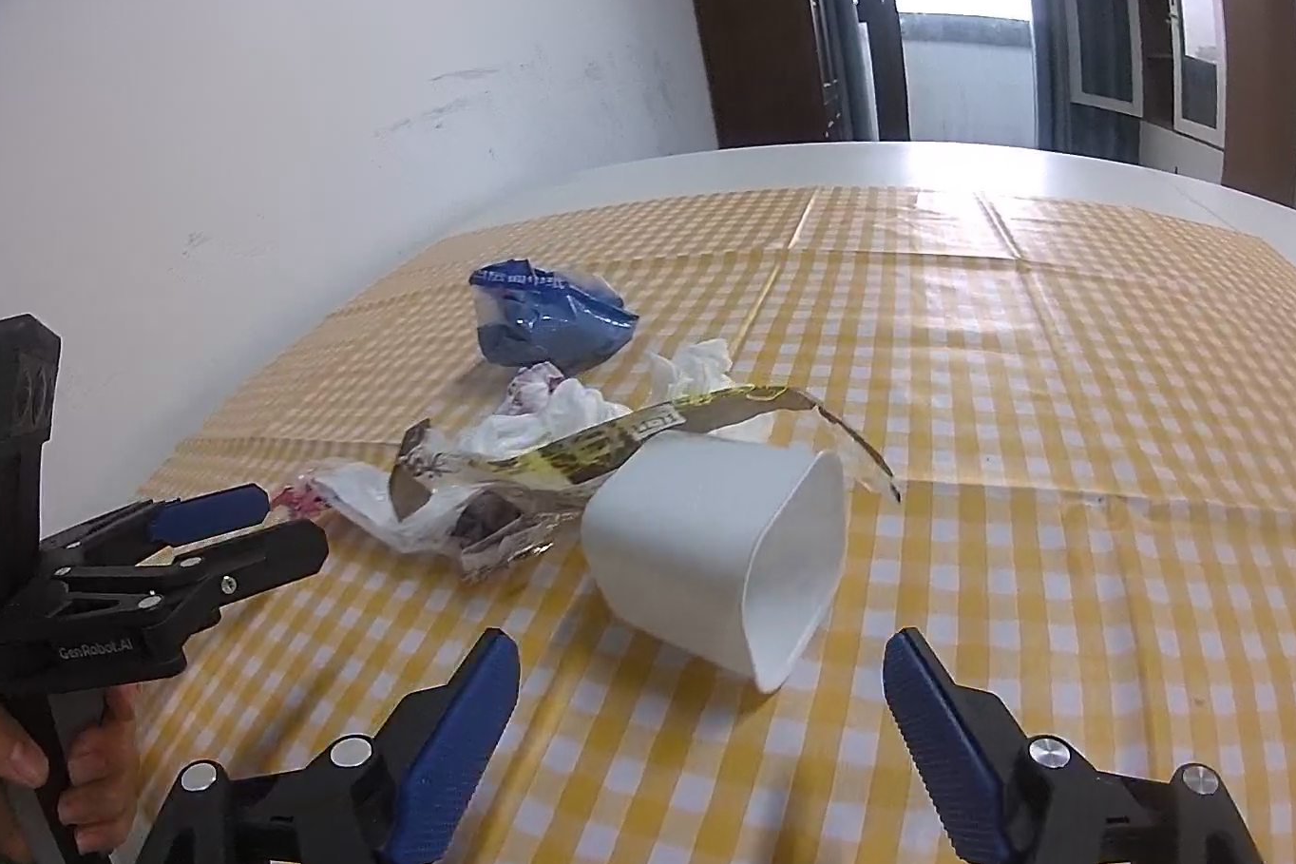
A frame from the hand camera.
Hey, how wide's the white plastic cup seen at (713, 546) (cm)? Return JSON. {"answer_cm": 8.2}
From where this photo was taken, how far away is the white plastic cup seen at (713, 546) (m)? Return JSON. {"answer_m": 0.146}
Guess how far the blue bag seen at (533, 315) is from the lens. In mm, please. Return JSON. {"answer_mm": 318}
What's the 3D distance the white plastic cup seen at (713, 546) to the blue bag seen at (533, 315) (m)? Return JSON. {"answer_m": 0.230}
